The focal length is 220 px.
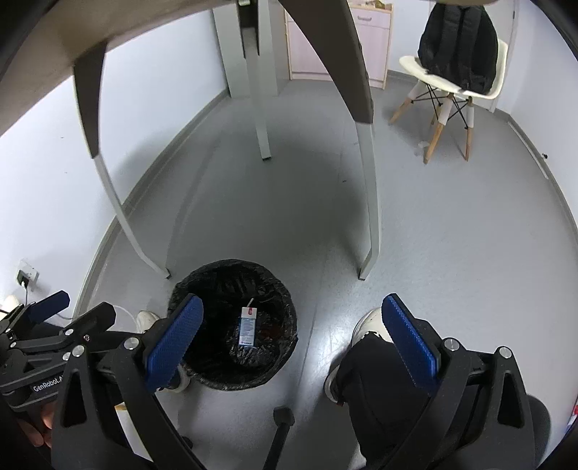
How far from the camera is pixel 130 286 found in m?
0.667

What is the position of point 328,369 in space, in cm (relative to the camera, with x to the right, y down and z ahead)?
(9.0, 35.7, 51.4)

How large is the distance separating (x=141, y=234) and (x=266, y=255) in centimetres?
57.7

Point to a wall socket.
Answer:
(29,274)

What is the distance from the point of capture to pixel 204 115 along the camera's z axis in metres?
1.244

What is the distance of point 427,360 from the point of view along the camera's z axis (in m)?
0.062

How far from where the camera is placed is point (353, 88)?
20.2 cm

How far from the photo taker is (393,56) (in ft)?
4.666

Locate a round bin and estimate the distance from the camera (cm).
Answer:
(275, 286), 39.4 cm

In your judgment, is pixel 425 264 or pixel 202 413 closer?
pixel 202 413

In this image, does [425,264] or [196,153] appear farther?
[196,153]

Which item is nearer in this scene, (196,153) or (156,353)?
(156,353)

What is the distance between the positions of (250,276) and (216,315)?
16.1cm

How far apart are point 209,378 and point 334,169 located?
85.2 centimetres

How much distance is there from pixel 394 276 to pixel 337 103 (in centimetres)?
116.0

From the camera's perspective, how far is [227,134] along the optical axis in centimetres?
111.1

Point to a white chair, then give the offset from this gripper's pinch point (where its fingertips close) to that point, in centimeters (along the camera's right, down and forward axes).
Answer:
[452, 90], offset (60.7, -59.5, 42.7)

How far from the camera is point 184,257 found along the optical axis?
71.9 cm

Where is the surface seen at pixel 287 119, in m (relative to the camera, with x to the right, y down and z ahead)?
(-0.040, -0.659, 1.146)

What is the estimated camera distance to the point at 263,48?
1036 millimetres
